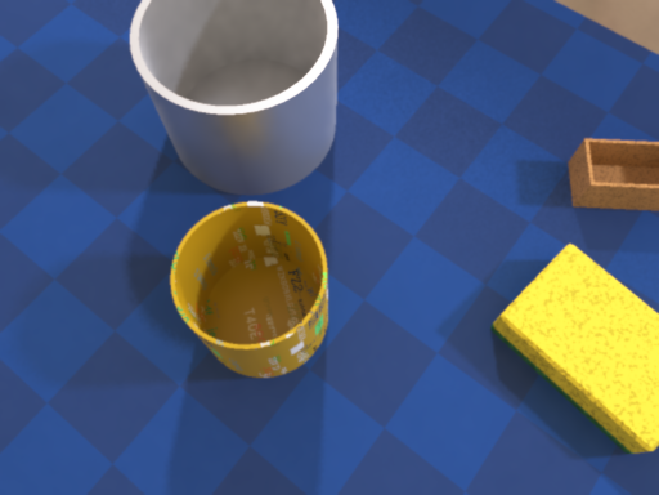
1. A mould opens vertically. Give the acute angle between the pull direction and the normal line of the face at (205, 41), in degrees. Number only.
90
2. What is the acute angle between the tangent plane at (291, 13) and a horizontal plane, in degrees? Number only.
90
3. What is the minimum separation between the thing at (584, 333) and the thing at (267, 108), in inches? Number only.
6.0
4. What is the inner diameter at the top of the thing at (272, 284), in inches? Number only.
2.9
